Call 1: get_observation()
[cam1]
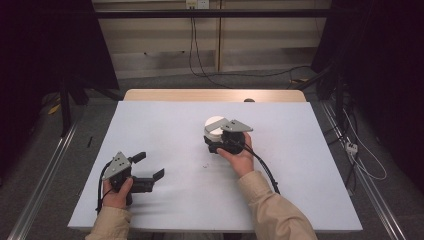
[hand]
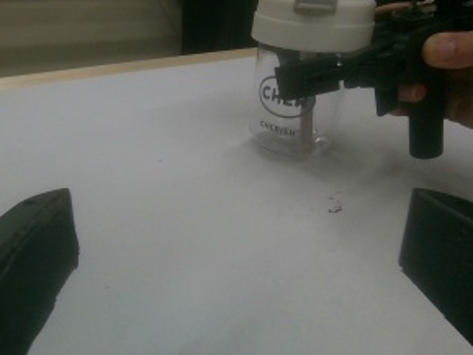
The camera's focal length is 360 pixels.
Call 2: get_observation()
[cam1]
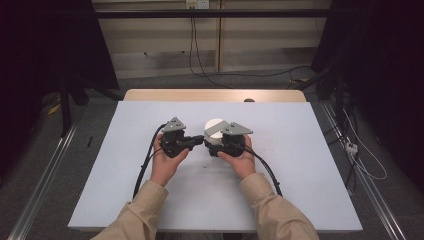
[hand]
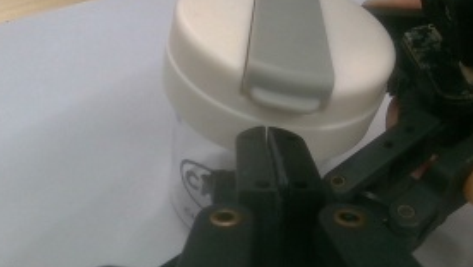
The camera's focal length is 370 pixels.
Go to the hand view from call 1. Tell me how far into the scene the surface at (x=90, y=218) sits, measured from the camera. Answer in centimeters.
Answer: about 19.9 centimeters
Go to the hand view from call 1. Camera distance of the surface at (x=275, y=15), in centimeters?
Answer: about 23.6 centimeters
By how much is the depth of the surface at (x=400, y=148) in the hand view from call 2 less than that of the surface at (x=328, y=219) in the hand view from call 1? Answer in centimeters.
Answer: 11.6 centimeters
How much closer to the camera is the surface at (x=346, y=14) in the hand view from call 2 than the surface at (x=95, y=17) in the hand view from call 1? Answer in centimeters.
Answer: 129.6 centimeters
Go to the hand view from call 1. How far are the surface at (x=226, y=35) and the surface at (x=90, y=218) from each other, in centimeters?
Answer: about 137.3 centimeters
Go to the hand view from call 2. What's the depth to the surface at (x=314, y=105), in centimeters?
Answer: about 10.7 centimeters
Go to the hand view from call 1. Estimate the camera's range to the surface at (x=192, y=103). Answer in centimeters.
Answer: about 36.9 centimeters
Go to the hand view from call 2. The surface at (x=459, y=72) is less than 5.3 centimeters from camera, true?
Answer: no
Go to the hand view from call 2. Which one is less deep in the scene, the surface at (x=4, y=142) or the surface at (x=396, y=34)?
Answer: the surface at (x=396, y=34)
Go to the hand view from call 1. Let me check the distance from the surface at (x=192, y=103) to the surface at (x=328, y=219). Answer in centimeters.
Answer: about 19.8 centimeters
